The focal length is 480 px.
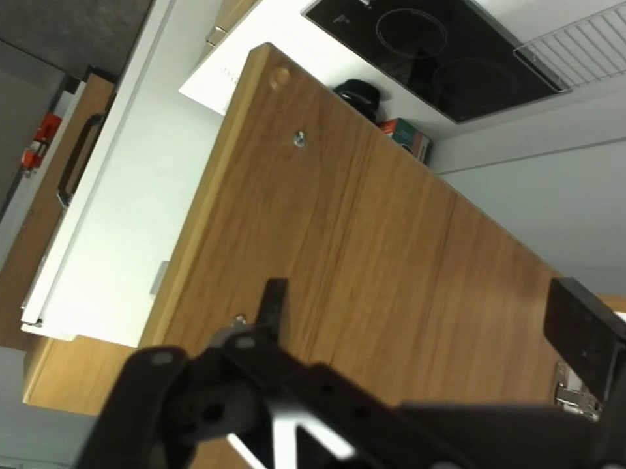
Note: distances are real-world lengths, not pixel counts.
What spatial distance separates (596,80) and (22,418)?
4216mm

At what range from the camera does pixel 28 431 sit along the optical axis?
3650 millimetres

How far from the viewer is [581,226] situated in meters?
0.947

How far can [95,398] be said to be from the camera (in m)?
2.355

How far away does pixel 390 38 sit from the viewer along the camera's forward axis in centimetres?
102.2

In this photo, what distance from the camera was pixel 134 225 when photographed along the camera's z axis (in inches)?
64.71

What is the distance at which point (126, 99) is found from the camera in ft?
5.477

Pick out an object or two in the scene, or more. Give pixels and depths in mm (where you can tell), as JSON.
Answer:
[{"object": "wooden cabinet door", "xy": [397, 247]}, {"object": "metal hinge", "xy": [577, 393]}, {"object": "cooktop", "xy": [417, 51], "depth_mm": 1037}, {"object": "white fridge", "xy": [143, 195], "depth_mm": 1655}]

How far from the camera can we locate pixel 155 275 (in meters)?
1.660

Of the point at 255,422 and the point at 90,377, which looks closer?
the point at 255,422

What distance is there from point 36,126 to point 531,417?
5260 mm

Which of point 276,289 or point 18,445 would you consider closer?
point 276,289

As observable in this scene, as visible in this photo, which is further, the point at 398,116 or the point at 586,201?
the point at 398,116

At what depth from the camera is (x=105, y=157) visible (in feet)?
5.348

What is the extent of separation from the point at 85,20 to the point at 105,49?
1.229ft

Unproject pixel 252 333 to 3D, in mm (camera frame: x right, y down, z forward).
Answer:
(-15, 25, 120)

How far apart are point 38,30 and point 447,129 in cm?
424.5

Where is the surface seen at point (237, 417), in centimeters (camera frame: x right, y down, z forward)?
(-1.8, 4.5, 11.6)
